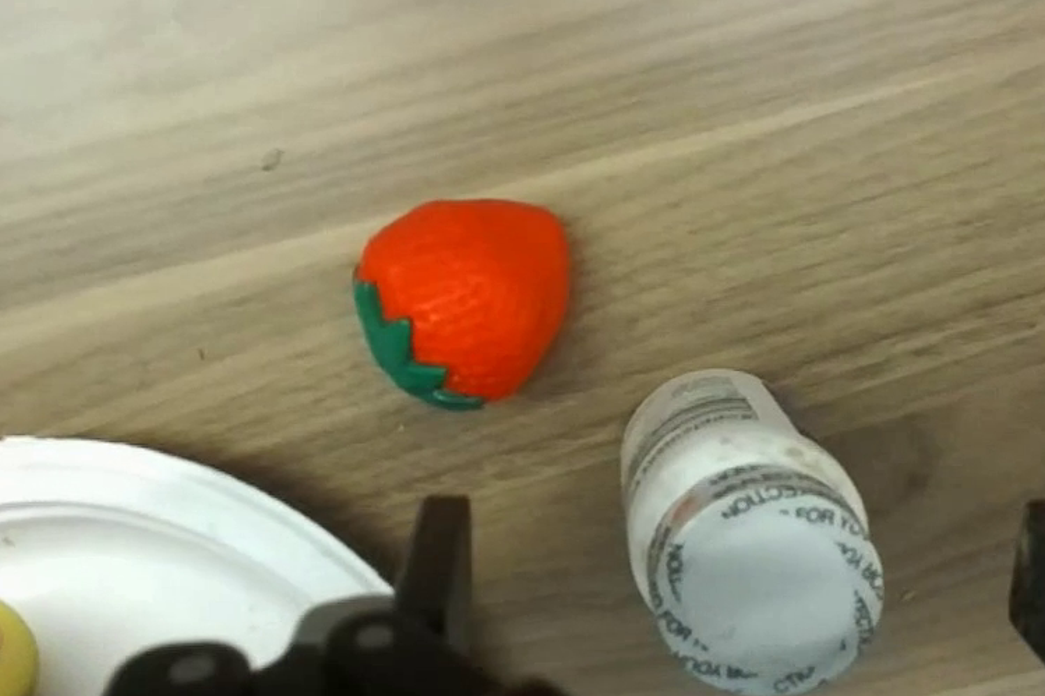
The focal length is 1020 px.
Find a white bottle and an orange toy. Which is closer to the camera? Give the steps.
White bottle: at (761, 571), depth ≈ 17.4 cm
Orange toy: at (482, 292), depth ≈ 21.0 cm
Comparison: 17.4 < 21.0
Answer: white bottle
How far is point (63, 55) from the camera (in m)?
0.240
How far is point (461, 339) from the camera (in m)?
0.211
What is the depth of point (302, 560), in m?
0.244
